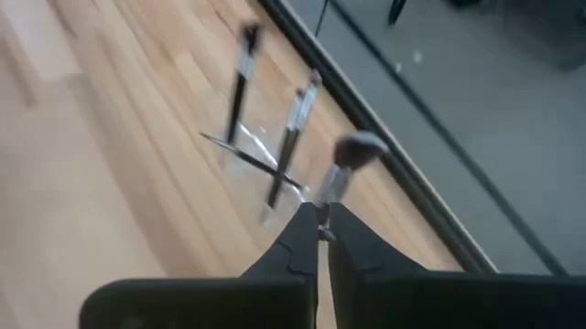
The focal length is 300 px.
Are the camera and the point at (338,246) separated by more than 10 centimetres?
No
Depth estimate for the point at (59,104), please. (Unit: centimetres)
It's 31.6 centimetres away.
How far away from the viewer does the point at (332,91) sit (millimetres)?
About 399 millimetres from the camera.
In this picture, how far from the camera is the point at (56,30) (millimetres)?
It's about 347 millimetres away.
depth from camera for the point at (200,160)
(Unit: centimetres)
Approximately 33.0 centimetres.
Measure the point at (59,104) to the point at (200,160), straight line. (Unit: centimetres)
16.0 centimetres or so.
